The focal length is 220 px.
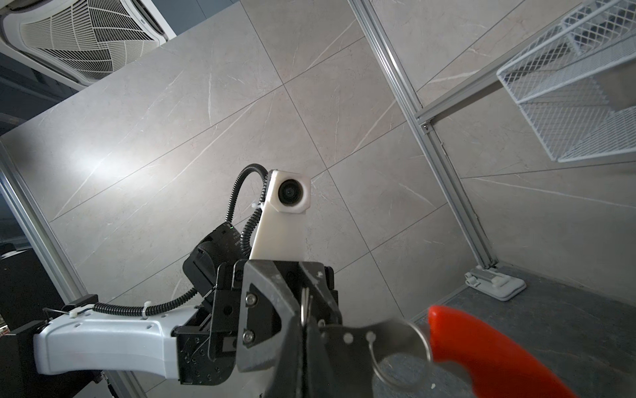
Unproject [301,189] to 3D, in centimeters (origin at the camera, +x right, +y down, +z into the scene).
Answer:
(-0.2, -0.8, 19.1)

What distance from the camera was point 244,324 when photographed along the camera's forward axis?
0.156m

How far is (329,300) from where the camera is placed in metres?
0.135

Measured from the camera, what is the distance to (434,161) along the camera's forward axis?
0.633m

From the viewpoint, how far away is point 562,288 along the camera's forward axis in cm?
44.1

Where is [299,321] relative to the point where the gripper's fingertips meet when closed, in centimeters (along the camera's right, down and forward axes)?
(-0.1, -0.6, -0.7)

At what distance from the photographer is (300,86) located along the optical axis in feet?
2.066

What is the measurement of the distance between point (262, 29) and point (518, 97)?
0.609m

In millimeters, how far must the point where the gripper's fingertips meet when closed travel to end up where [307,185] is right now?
114

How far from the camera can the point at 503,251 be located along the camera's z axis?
0.590 meters

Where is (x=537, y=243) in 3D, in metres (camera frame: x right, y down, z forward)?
(0.513, 0.091, 0.489)

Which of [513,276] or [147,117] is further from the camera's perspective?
[147,117]

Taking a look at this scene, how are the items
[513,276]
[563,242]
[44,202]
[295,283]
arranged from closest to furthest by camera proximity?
[295,283], [563,242], [513,276], [44,202]

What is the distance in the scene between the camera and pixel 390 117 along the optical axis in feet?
2.111

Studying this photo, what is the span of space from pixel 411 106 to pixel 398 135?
78mm

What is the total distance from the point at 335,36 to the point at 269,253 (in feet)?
2.177

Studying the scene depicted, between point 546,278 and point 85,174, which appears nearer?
point 546,278

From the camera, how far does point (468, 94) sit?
442 mm

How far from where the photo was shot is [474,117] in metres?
0.493

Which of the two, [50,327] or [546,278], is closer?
[50,327]

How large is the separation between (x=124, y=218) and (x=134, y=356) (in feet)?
1.554

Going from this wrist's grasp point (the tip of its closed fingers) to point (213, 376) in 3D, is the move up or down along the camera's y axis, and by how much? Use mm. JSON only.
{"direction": "down", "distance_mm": 124}

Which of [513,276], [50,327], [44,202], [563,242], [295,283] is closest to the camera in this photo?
[295,283]

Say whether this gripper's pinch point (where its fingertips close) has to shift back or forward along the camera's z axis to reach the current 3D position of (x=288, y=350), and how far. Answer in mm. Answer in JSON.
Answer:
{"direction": "back", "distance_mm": 22}

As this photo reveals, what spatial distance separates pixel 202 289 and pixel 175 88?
0.576 m

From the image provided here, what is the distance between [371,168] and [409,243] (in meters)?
0.233

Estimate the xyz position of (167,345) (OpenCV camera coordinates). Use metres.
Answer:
(-0.149, 0.149, 0.243)
